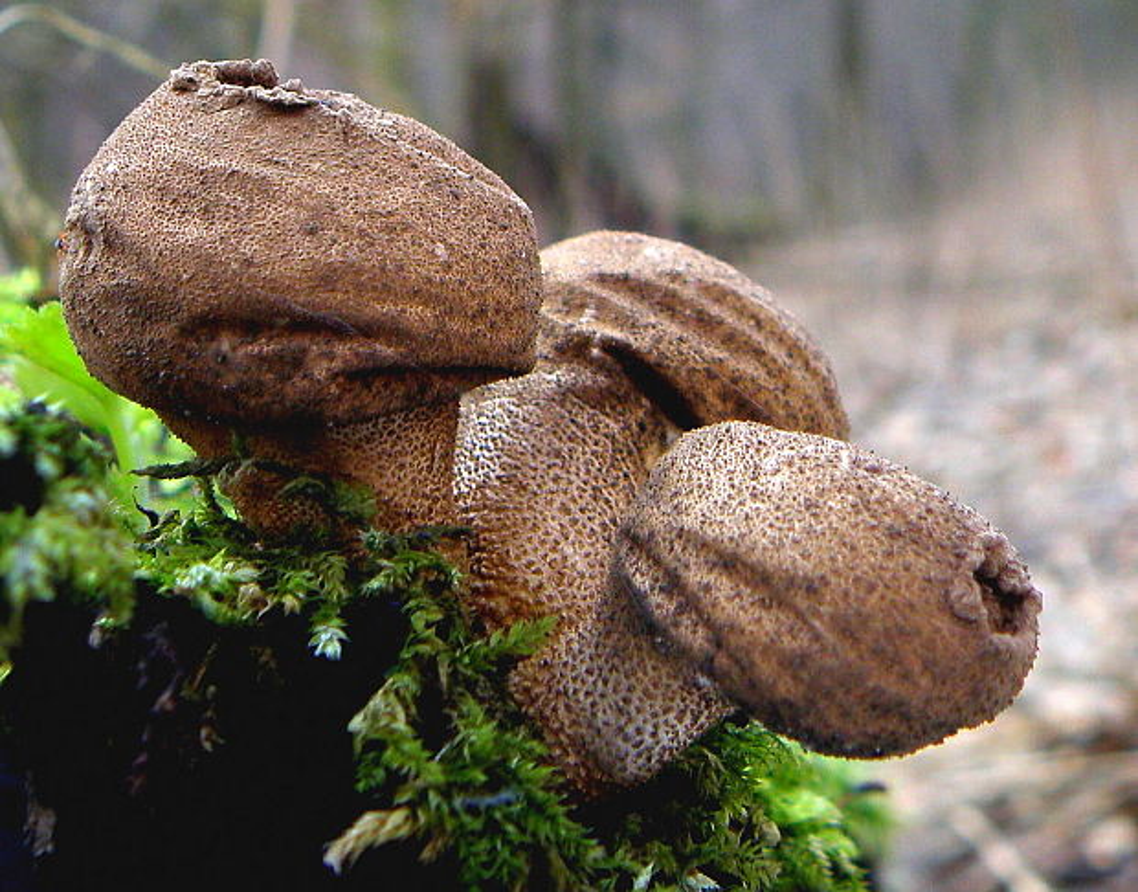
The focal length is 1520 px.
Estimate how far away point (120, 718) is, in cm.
8.7
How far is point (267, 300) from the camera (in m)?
0.087
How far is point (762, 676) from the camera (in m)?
0.085
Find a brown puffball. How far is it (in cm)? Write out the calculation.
Position in the image: (292, 256)
Endpoints: (65, 230), (538, 289)
Span in pixels = sqrt((538 - 65)^2 + (289 - 230)^2) = 477 px
Real span: about 2.8 cm
Depth = focal length * real span / span in pixels = 1520 * 2.8 / 477 = 8.9 cm
